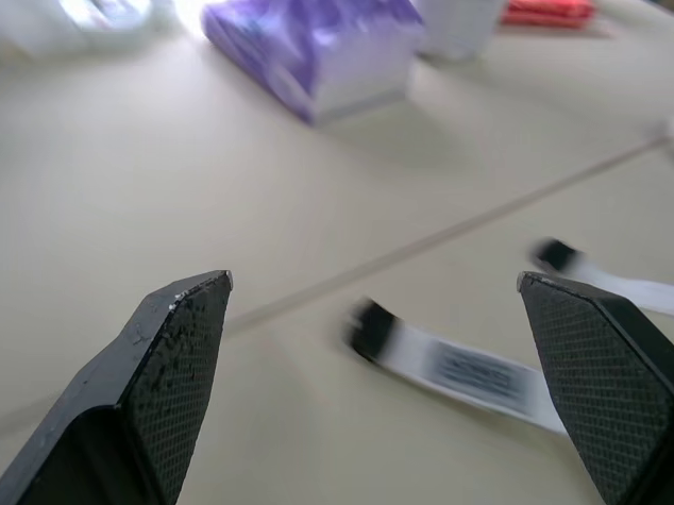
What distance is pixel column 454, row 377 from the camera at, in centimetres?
15.6 cm
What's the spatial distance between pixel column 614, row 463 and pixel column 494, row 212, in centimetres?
18.4 cm
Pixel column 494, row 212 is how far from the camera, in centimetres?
23.6 cm
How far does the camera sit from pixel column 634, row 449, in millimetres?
62 mm
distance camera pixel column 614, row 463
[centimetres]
6.7 cm
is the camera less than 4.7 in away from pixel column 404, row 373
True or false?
false
